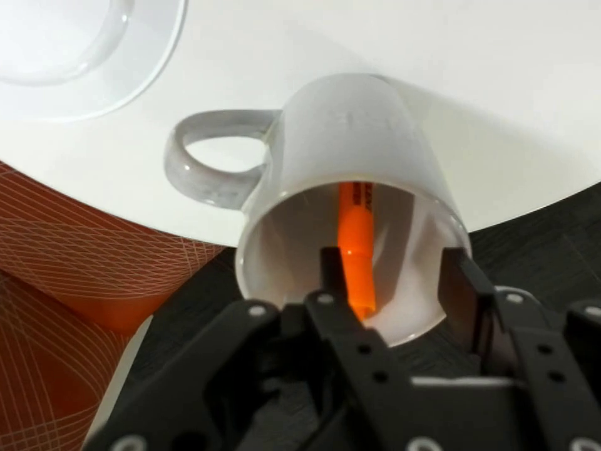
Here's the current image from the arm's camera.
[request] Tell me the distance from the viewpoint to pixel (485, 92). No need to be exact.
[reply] About 0.25 metres
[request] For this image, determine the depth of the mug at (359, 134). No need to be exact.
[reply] About 0.18 metres
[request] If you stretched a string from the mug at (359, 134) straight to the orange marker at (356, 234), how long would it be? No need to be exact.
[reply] About 0.05 metres
